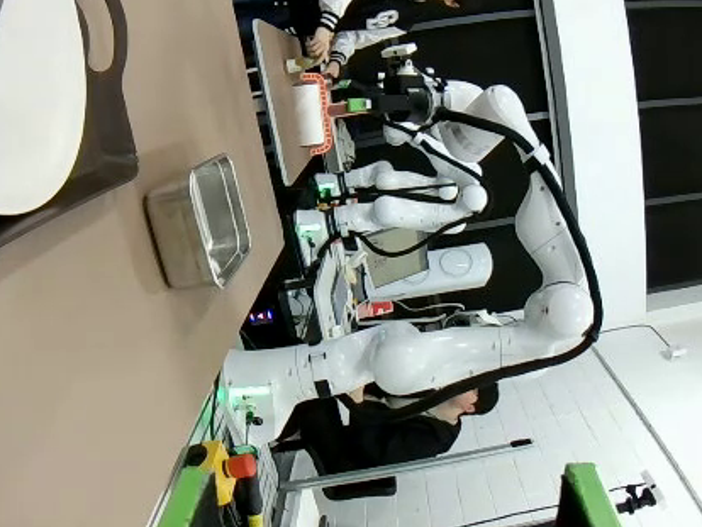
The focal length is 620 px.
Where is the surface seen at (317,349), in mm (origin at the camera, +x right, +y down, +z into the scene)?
(-63, 163, 1158)

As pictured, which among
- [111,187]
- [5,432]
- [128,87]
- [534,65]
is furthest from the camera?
[534,65]

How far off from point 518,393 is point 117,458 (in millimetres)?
4217

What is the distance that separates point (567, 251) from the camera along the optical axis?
1060mm

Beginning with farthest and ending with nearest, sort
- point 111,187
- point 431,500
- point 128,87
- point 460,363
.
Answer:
point 431,500
point 460,363
point 128,87
point 111,187

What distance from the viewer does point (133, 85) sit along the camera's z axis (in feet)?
1.991

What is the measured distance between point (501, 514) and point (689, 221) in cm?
313.1

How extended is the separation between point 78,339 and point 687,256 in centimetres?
538.8

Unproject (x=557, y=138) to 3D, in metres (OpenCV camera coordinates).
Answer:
(1.656, -1.037, 4.746)

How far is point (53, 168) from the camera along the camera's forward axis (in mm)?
389

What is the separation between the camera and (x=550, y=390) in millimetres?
4259

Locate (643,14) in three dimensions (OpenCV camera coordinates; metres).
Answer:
(2.298, -2.037, 4.275)

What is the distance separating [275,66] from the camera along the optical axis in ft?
7.402

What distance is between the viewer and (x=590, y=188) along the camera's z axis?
4.662m

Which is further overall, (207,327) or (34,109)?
(207,327)

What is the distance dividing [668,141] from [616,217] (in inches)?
31.36

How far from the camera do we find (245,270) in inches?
36.40

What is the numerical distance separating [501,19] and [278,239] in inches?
162.39

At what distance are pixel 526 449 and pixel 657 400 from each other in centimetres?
99.0

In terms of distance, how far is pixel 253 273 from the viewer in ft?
3.215

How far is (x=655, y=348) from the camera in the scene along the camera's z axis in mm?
4355

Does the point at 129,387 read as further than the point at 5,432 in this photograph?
Yes

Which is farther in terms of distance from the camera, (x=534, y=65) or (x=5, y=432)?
(x=534, y=65)
